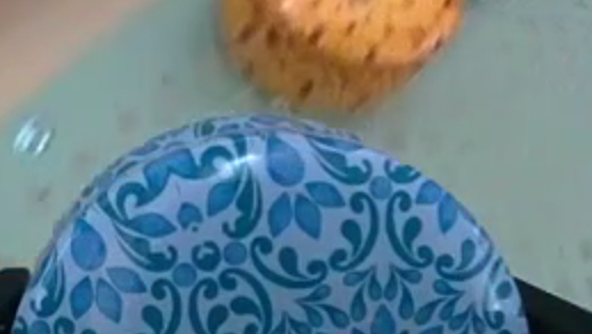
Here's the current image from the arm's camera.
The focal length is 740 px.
A string stretched from the spot at pixel (85, 12) to the spot at pixel (467, 136) would measure 23 centimeters.
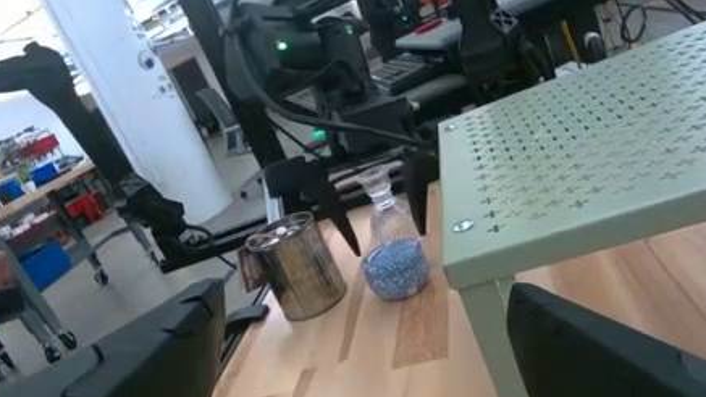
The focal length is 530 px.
A string stretched from the spot at pixel (475, 29) to the spot at pixel (159, 388) would measure 69 centimeters.
